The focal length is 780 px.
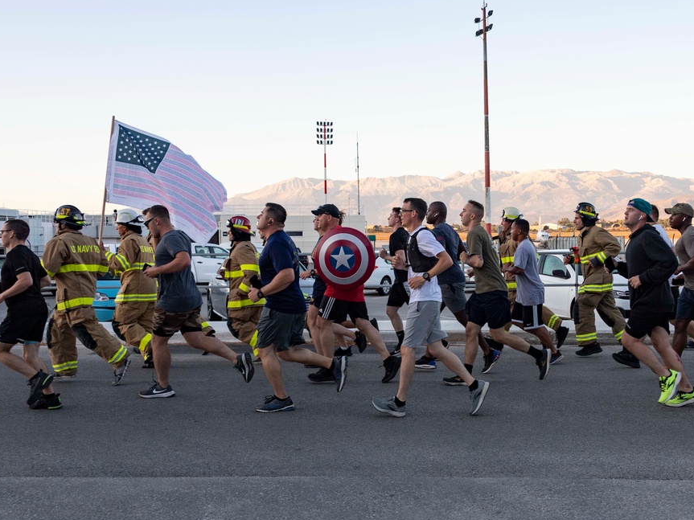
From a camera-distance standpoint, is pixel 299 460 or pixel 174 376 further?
pixel 174 376

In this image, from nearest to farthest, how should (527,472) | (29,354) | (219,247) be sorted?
(527,472) → (29,354) → (219,247)

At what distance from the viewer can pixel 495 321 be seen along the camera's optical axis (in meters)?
7.77

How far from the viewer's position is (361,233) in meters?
7.57

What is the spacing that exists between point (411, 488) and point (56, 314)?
477 centimetres

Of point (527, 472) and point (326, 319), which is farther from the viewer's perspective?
point (326, 319)

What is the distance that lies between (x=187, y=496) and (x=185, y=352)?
6.16m

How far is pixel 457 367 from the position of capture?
20.6 feet

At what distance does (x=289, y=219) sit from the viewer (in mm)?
62734

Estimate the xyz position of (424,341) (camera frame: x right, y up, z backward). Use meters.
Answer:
(0.63, -0.66, -6.36)

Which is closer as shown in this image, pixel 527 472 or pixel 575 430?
pixel 527 472

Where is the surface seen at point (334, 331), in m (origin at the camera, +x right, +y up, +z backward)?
(-0.14, -0.84, -9.17)

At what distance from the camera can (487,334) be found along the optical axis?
10912 mm

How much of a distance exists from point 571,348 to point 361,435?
5611 millimetres

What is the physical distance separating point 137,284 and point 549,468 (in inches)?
209

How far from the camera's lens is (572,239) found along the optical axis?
122 feet

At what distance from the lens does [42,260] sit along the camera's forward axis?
7447 millimetres

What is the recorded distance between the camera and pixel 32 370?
680cm

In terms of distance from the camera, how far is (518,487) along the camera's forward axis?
175 inches

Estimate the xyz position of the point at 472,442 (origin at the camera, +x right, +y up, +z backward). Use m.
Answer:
(0.88, -1.28, -5.47)

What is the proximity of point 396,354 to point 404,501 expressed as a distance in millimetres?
5317

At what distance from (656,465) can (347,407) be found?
266cm

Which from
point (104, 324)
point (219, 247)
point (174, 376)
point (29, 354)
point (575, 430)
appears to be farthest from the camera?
point (219, 247)
